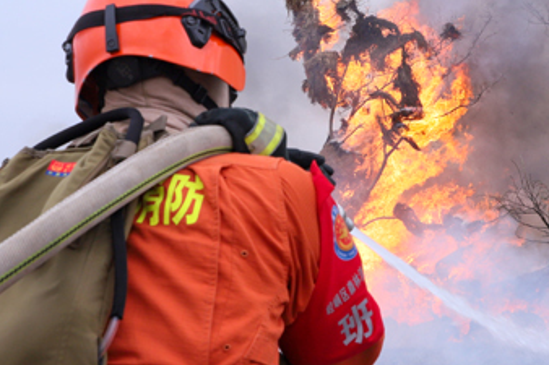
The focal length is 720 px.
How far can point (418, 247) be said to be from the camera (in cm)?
1193

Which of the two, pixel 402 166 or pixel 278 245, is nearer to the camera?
pixel 278 245

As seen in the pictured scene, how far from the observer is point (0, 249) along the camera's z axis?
176cm

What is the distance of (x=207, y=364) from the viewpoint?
1893mm

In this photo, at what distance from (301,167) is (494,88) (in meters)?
11.0

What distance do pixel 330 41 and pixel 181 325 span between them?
11.1 meters

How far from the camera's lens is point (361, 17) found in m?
12.5

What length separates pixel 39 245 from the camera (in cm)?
176

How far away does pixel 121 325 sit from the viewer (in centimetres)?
193

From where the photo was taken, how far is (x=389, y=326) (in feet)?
37.0

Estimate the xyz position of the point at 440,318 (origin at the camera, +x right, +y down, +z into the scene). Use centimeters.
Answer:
(240, 196, 1037)

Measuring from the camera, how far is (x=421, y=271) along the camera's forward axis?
1161cm

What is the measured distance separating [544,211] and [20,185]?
34.9 feet

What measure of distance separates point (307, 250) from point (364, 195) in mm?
10033

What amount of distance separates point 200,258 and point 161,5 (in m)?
1.11

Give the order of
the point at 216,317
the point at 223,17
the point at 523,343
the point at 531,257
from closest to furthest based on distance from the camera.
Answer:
the point at 216,317 < the point at 223,17 < the point at 523,343 < the point at 531,257

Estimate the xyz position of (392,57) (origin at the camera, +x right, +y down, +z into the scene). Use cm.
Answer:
(206, -219, 1227)

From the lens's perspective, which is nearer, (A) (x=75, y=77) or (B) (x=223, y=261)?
(B) (x=223, y=261)

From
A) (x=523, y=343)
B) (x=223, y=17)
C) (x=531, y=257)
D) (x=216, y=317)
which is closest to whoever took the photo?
(x=216, y=317)

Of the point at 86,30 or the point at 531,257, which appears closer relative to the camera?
the point at 86,30

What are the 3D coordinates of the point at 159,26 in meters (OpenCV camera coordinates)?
(-0.41, -0.57, 2.60)

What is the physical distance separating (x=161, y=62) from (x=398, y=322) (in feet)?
29.9

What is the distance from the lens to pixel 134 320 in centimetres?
193
